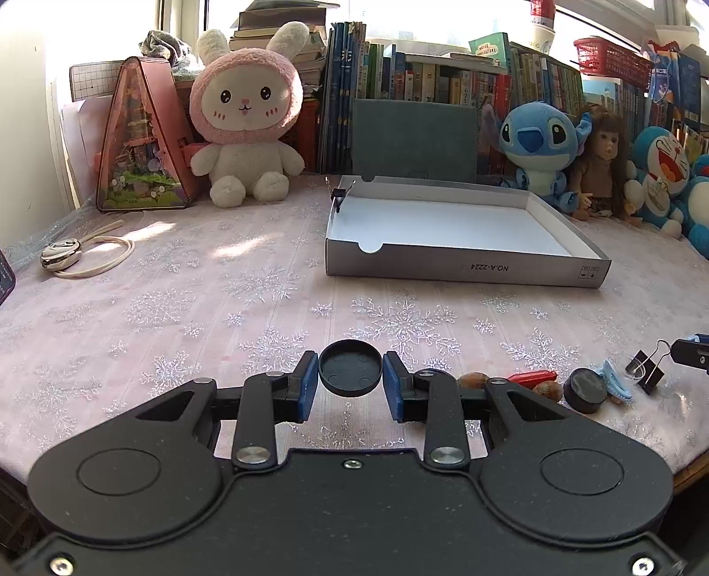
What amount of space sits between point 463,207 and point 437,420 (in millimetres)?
436

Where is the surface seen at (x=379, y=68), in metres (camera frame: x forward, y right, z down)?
(0.511, 0.050, -0.383)

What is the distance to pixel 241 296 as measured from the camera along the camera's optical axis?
263mm

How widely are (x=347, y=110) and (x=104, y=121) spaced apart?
0.45 metres

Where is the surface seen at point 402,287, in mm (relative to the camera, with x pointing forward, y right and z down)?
(283, 43, 7)

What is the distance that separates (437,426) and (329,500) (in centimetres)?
3.4

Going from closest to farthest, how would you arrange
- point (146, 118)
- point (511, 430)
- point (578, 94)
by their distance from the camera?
point (511, 430) < point (146, 118) < point (578, 94)

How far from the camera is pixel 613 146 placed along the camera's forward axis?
1.442 feet

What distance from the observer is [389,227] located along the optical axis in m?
0.39

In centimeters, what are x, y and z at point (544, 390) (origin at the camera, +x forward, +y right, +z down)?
(17.1, 11.9, 6.9)

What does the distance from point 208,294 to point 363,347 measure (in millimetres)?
160

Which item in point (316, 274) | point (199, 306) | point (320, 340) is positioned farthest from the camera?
point (316, 274)

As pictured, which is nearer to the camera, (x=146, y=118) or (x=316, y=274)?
(x=316, y=274)

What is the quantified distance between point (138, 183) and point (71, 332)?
1.008ft

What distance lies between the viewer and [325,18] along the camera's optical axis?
0.46 m

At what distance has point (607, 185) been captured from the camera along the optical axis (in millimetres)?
491

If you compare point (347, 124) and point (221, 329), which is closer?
point (221, 329)

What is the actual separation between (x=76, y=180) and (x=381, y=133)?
528 millimetres

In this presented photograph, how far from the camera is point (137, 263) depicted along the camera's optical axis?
30.3 centimetres

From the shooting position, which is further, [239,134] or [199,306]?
[239,134]

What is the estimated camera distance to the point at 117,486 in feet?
0.13

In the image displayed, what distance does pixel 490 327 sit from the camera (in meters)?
0.24

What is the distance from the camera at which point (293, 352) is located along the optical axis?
213 millimetres
